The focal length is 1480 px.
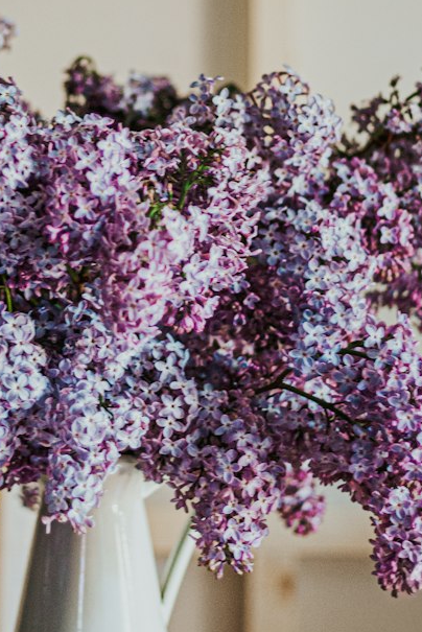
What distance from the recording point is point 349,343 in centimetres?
104

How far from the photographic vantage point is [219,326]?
3.59ft

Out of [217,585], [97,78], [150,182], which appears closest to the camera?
[150,182]

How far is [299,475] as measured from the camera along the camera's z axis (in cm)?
111

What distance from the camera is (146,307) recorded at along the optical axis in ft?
2.94

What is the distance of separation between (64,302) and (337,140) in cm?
30

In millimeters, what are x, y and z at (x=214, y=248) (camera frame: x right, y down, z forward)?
(2, -44, 955)

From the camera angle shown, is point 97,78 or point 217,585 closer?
point 97,78

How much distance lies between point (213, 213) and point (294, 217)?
0.10 metres

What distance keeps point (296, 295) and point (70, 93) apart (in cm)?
29

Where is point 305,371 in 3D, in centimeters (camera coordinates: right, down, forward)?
(6, 4, 104)

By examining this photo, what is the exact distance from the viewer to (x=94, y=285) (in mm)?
959

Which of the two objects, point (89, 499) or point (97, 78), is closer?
point (89, 499)

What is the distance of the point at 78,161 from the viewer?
91 centimetres

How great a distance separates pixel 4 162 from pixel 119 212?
9 cm

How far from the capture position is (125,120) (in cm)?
118

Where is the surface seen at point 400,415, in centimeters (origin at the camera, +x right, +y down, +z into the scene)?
(12, 6, 101)

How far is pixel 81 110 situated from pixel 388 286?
281 millimetres

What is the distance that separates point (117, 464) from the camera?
43.8 inches

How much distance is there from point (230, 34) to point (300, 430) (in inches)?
28.4

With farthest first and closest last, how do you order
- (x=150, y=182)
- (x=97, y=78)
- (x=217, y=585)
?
(x=217, y=585) > (x=97, y=78) > (x=150, y=182)

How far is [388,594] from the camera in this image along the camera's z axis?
1746 mm
